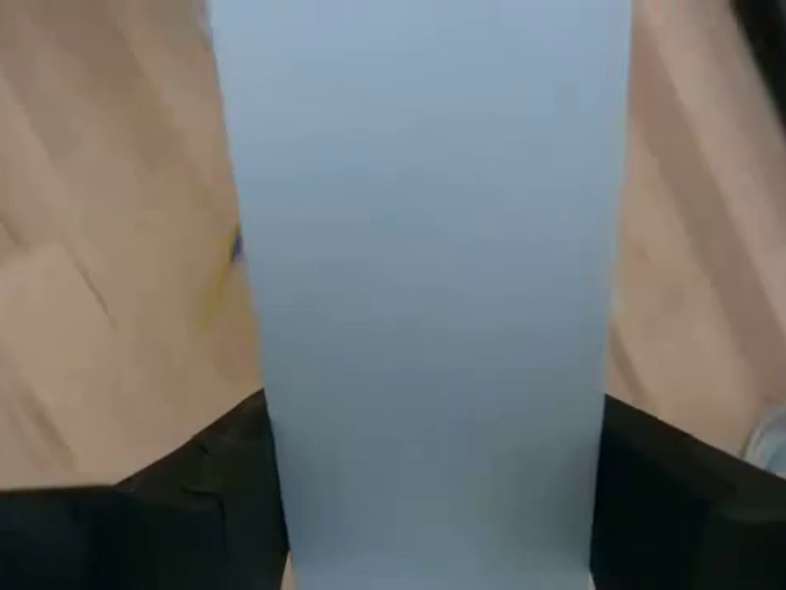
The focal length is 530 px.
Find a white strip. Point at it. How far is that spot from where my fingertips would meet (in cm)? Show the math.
Where the fingertips would meet: at (424, 387), depth ≈ 10.9 cm
White strip: at (426, 112), depth ≈ 6.3 cm
Ahead = object depth - fingertip depth = 6.3 - 10.9 = -4.6 cm
Right of the fingertips ≈ -0.4 cm
Down from the fingertips ≈ -4.0 cm
Straight-line distance = √(ahead² + right² + down²) = √((-4.6)² + (-0.4)² + (-4.0)²) = 6.1 cm
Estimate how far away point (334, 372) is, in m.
0.07
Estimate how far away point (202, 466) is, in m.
0.06
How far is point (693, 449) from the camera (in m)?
0.07
